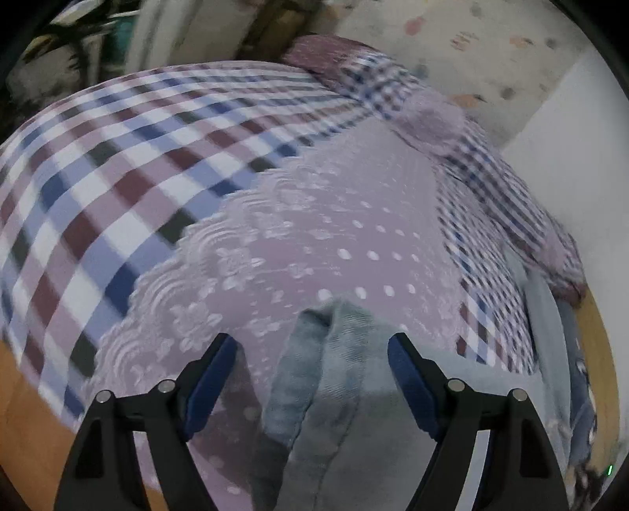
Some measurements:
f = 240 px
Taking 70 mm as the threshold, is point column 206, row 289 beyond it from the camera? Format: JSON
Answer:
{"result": true}
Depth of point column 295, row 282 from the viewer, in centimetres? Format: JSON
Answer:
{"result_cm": 16.4}
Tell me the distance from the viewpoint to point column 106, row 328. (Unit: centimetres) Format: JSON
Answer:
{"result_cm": 9.3}
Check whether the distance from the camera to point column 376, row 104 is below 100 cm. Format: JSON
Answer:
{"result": true}
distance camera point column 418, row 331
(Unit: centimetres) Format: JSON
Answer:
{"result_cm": 19.2}
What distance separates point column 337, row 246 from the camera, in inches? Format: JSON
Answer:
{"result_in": 7.8}
